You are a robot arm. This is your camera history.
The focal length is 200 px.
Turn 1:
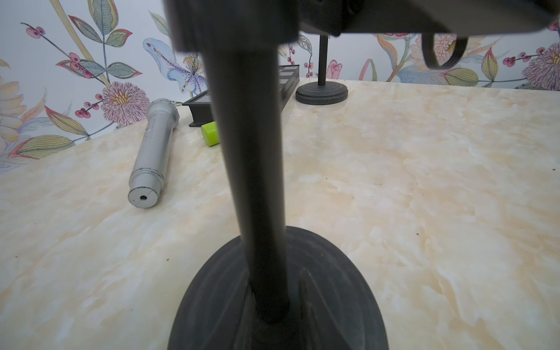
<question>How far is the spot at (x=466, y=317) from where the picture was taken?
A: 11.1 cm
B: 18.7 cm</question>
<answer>A</answer>
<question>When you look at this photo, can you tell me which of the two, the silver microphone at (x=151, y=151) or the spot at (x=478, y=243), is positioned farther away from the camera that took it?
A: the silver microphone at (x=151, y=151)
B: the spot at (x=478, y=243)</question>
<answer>A</answer>
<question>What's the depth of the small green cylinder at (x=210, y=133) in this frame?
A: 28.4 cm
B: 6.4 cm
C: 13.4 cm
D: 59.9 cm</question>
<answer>A</answer>
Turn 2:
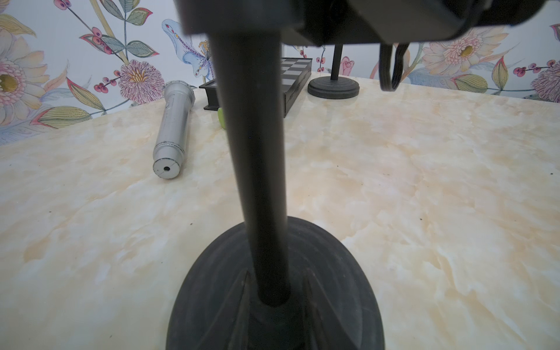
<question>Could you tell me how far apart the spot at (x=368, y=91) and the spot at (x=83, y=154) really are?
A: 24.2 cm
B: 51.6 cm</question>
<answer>B</answer>
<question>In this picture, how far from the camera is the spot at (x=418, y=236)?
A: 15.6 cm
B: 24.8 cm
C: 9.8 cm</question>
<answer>A</answer>
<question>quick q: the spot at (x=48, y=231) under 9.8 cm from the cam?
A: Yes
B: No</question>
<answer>B</answer>
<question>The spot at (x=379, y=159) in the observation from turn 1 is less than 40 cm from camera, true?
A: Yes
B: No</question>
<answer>A</answer>
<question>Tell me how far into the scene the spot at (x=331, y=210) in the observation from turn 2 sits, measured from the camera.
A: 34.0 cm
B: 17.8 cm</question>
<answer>B</answer>
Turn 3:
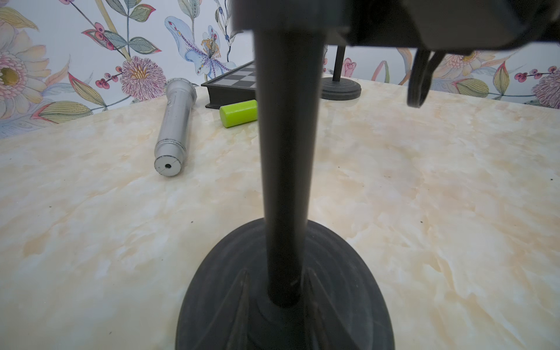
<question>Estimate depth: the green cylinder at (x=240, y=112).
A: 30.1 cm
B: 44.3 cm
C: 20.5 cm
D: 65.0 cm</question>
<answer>A</answer>
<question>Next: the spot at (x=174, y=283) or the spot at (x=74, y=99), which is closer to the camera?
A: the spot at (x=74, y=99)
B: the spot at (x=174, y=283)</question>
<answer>B</answer>
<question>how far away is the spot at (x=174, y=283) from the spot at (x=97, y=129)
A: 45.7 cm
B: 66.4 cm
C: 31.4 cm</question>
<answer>C</answer>
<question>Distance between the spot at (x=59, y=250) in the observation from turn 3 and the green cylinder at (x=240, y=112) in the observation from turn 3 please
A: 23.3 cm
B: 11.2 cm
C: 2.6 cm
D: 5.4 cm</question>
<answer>A</answer>
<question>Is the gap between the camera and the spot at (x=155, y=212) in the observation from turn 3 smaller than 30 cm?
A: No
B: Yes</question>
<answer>B</answer>
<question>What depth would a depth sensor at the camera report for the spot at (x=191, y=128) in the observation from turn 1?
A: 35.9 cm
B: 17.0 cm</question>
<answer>A</answer>
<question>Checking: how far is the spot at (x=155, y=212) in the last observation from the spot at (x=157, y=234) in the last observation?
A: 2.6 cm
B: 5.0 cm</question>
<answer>A</answer>
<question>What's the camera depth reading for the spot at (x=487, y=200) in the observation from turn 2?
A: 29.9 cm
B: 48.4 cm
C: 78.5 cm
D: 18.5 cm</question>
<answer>D</answer>
